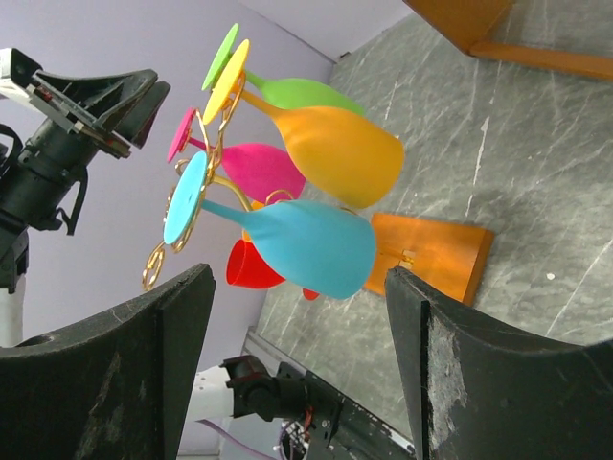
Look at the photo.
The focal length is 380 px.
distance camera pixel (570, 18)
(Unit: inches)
Looks like 17.8 inches.
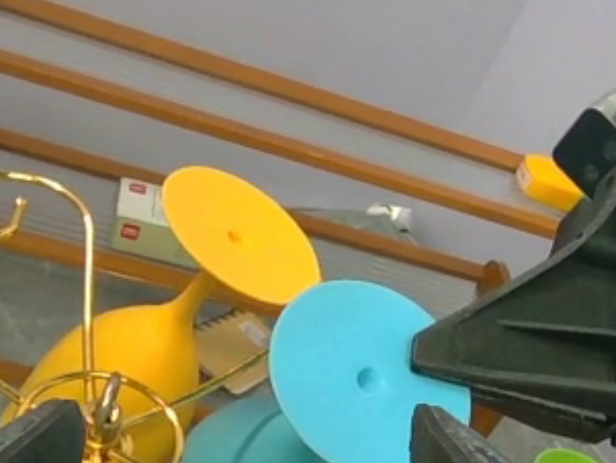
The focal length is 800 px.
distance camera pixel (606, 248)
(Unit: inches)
Looks like 11.8 inches.
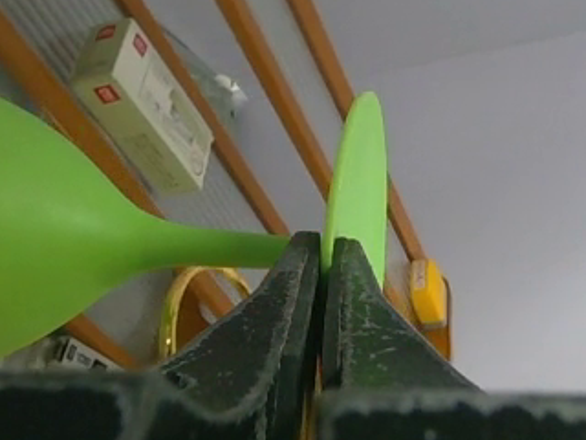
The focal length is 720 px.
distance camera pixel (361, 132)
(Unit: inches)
Looks like 6.4 inches.
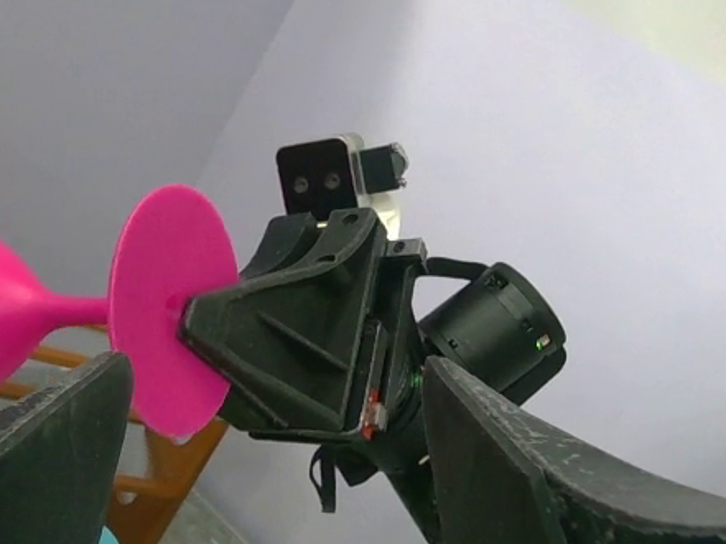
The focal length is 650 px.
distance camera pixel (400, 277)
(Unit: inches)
Looks like 11.3 inches.
